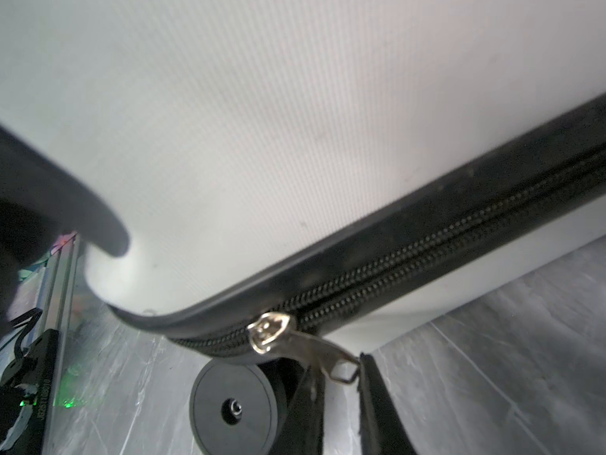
How much more depth does pixel x=50, y=431 have than pixel x=237, y=298 in cm? Return JSON.
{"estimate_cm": 23.3}

pixel x=189, y=367 or pixel x=152, y=168 nearer to camera
Return JSON.
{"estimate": "pixel x=152, y=168"}

Between pixel x=332, y=318 and pixel x=382, y=215, what's closest to the camera? Return JSON.
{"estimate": "pixel x=382, y=215"}

Range to pixel x=46, y=269 in cm? Return JSON.
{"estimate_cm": 54.4}

How far are pixel x=332, y=318 and pixel x=50, y=431 from each other in cm? Return JSON.
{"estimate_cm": 37.7}

